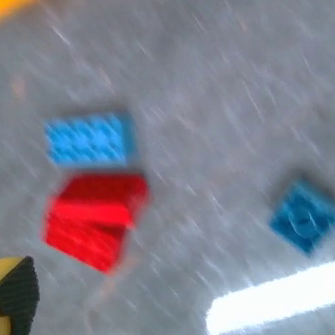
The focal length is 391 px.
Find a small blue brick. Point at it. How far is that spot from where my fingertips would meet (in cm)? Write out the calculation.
Where the fingertips would meet: pixel (186, 274), depth ≈ 9.3 cm
Small blue brick: pixel (304, 215), depth ≈ 22.9 cm
Ahead = object depth - fingertip depth = 22.9 - 9.3 = 13.6 cm
Right of the fingertips ≈ 7.0 cm
Down from the fingertips ≈ 1.6 cm
Straight-line distance = √(ahead² + right² + down²) = √(13.6² + 7.0² + 1.6²) = 15.4 cm
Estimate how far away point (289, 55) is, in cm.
24.1
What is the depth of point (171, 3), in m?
0.265
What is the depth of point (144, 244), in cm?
29.8
